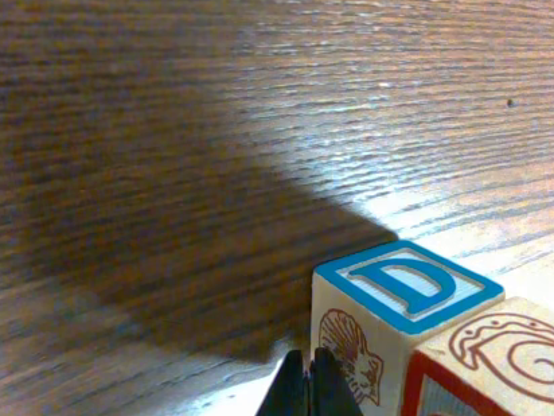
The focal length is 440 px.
The camera sees the snail at pixel x=537, y=373 at a depth of 6.6 centimetres.
The distance between the lens and pixel x=42, y=290 is 7.0 centimetres.
The camera is separated from pixel x=102, y=295 by 7.5 centimetres.
Seen from the camera, pixel x=459, y=39 lies further off than pixel x=128, y=240 by about 2.6 centimetres.
Checking pixel x=434, y=65 against pixel x=498, y=342, the one with less depth is pixel x=498, y=342.
